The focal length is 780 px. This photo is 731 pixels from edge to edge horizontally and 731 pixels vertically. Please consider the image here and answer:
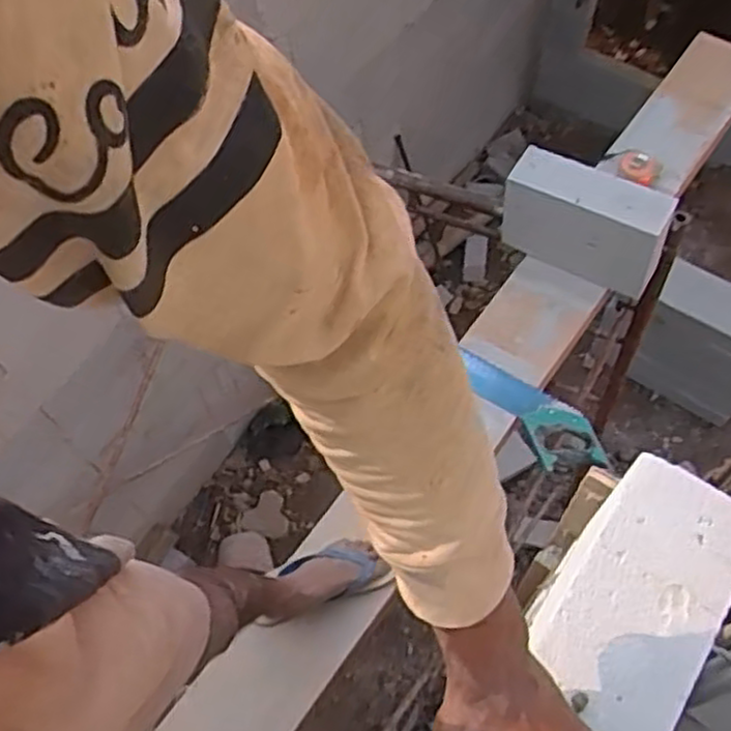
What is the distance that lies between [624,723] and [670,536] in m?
0.130

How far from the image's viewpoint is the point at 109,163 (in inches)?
6.90

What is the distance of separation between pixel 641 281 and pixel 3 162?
1.409m

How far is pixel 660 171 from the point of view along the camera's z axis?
157.4cm

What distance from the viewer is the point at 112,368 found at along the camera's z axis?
2.227 m

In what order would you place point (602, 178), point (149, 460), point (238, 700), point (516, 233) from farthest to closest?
point (149, 460), point (516, 233), point (602, 178), point (238, 700)

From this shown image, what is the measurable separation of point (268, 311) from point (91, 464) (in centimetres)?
238.7

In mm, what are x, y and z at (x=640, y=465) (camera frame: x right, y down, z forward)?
(207, 75, 588)

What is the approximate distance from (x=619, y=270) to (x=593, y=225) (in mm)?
116

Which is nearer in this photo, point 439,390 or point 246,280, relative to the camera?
point 246,280

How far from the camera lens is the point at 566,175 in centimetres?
138.6

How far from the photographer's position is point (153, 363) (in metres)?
2.256

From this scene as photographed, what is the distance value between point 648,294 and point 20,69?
1706 mm

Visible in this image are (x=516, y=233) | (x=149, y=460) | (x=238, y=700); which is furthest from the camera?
(x=149, y=460)

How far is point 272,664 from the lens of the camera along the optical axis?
1280mm

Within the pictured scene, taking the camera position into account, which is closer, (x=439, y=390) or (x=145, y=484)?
(x=439, y=390)

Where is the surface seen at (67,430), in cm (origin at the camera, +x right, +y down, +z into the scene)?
(-84.6, 18.4, 222.2)

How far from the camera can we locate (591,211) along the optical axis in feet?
4.520

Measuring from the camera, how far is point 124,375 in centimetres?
223.0

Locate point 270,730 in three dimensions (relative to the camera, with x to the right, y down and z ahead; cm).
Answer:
(-15.1, 58.2, 124.7)

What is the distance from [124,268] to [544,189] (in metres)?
1.287

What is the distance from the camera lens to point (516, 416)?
55.53 inches

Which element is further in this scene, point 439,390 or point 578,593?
point 578,593
